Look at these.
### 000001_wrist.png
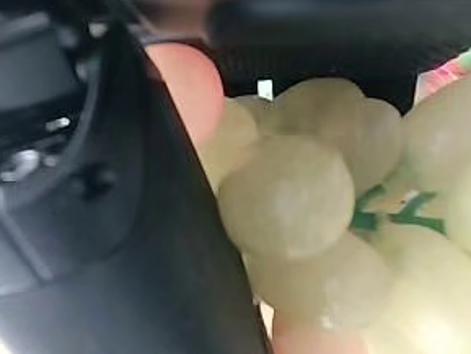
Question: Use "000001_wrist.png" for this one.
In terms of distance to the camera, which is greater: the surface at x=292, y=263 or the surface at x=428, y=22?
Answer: the surface at x=292, y=263

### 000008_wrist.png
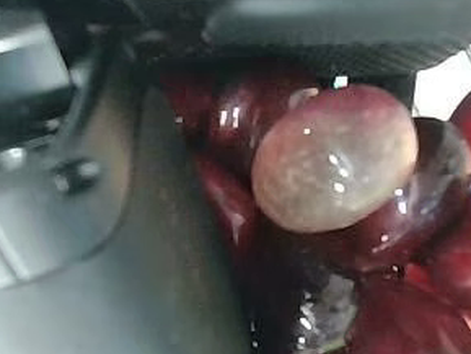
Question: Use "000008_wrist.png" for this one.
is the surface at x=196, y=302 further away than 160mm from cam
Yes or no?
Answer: no

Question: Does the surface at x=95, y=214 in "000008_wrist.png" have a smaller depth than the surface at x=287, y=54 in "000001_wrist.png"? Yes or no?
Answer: yes

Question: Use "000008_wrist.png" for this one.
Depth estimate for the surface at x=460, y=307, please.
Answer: 82mm

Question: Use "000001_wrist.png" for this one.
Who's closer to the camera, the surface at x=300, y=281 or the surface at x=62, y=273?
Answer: the surface at x=62, y=273

